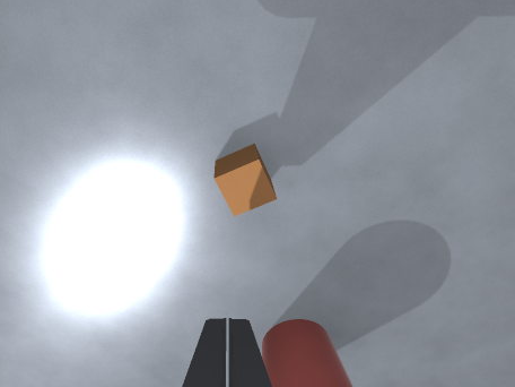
Determine the left-right offset of the block from the fingertips. I need it in millimetres. Use a full sentence. Answer: Compared with the fingertips, the block sits off to the side by 8mm to the right.
Determine the left-right offset of pixel (68, 241) from the fingertips. I need it in millimetres. Use a full sentence. Answer: Compared with the fingertips, pixel (68, 241) sits off to the side by 95mm to the left.
Determine the left-right offset of pixel (496, 94) from the fingertips. I need it in millimetres. Use a full sentence. Answer: Compared with the fingertips, pixel (496, 94) sits off to the side by 134mm to the right.
Along the tool's pointing axis, how far past the tip is the block in millimetres? Use a full sentence. Answer: The along-axis distance from the fingertips to the block works out to 42mm.
How far must you still advance to be level with pixel (496, 94) in millimetres? Use a full sentence. Answer: Pixel (496, 94) lies ahead of the gripper tips, along the gripper axis, by 67mm.
